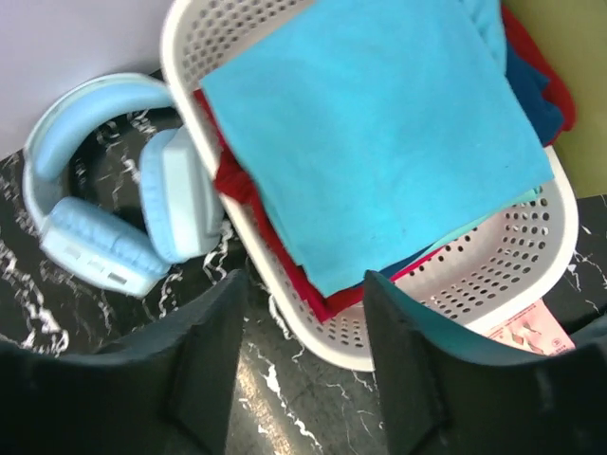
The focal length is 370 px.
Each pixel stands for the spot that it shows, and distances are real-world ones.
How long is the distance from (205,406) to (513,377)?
0.242ft

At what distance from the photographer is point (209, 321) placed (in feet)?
0.310

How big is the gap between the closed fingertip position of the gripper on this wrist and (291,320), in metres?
0.151

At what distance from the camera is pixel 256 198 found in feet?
0.981

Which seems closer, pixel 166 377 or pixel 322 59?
pixel 166 377

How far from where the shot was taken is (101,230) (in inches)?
11.94

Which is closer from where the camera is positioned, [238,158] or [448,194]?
[448,194]

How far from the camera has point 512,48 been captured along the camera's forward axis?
25.1 cm

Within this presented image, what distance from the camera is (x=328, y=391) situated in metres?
0.376

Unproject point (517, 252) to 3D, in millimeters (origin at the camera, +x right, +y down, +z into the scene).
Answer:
(185, 19, 325)

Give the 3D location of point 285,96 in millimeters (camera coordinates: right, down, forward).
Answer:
(-17, -104, 285)

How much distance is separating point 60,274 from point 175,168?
8.42 inches

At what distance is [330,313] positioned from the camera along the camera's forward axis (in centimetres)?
31.4

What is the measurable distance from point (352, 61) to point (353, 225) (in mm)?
122

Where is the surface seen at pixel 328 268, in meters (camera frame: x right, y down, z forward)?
(0.017, 0.030, 0.297)

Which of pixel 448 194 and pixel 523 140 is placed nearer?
pixel 523 140

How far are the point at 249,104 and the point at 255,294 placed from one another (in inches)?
7.40

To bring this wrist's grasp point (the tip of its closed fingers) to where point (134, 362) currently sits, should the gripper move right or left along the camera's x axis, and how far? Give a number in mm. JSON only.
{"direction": "left", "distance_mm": 26}

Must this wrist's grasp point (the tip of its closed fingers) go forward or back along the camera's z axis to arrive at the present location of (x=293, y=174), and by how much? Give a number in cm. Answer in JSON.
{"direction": "forward", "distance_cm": 14.4}

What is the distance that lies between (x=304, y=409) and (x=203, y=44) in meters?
0.364

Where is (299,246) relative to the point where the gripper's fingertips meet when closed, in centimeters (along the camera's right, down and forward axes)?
(-0.5, -0.7, 15.0)

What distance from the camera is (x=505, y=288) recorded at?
30.2 cm

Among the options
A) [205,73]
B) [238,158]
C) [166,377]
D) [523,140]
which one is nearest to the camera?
[166,377]

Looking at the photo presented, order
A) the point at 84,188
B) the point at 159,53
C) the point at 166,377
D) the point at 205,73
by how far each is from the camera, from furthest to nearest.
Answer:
the point at 84,188, the point at 159,53, the point at 205,73, the point at 166,377

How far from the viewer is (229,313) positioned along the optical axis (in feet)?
0.386

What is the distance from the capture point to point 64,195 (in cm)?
38.4

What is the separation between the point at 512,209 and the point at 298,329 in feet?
0.728
